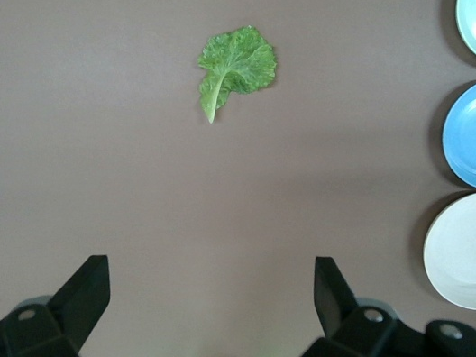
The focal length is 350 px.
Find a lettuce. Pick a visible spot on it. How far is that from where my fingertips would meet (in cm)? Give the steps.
Where the fingertips would meet: at (211, 276), depth ≈ 16.4 cm
Lettuce: at (237, 59), depth ≈ 59.3 cm
Forward = object depth - fingertip depth = 59.3 - 16.4 = 42.9 cm
Right of the fingertips ≈ 1.7 cm
Down from the fingertips ≈ -20.7 cm
Straight-line distance = sqrt(forward^2 + right^2 + down^2) = sqrt(42.9^2 + 1.7^2 + (-20.7)^2) = 47.7 cm
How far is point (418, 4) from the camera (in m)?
0.589
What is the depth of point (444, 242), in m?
0.636
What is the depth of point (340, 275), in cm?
13.4
